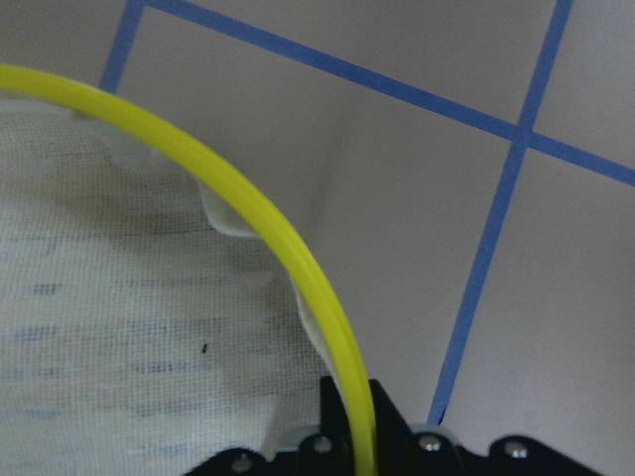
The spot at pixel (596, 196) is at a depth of 27.9 cm.
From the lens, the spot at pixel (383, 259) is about 26.6 cm away.
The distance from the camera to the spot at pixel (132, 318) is 15.6 cm.
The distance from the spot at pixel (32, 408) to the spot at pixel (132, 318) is 4.6 cm.
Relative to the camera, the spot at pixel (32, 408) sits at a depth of 15.6 cm.
